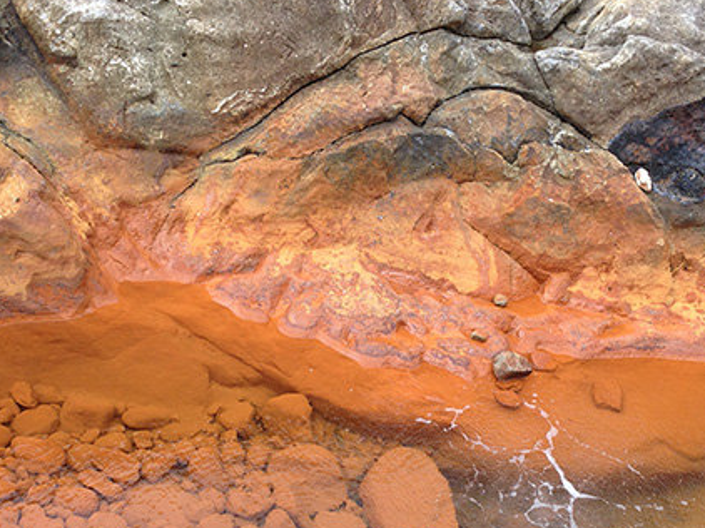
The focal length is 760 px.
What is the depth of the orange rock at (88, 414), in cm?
376.8
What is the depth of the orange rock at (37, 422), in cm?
368.8
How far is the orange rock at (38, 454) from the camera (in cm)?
357.3
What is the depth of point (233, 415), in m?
4.016
